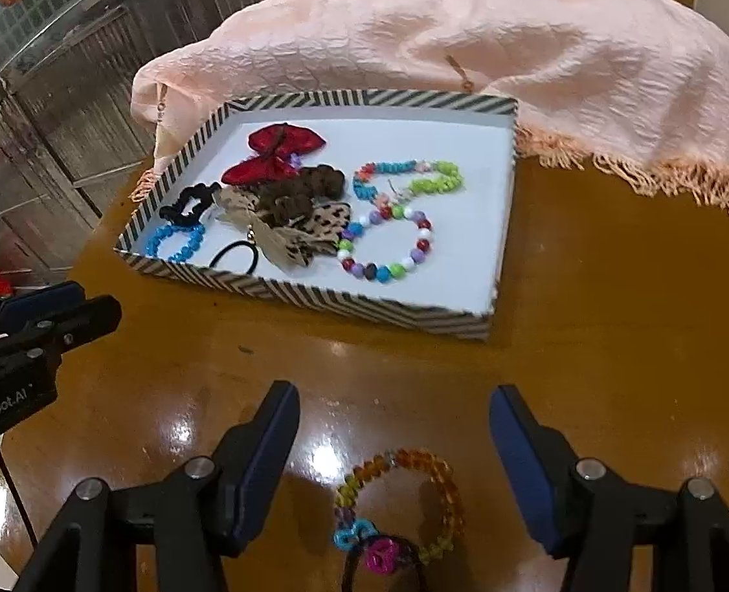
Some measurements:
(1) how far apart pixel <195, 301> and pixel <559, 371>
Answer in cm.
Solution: 27.6 centimetres.
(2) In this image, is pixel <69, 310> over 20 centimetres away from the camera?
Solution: No.
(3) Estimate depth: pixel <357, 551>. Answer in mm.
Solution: 181 millimetres.
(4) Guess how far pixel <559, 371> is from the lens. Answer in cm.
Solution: 21.5 centimetres.
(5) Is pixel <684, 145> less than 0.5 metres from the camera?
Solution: Yes.
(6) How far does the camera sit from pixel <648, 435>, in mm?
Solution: 177 millimetres.
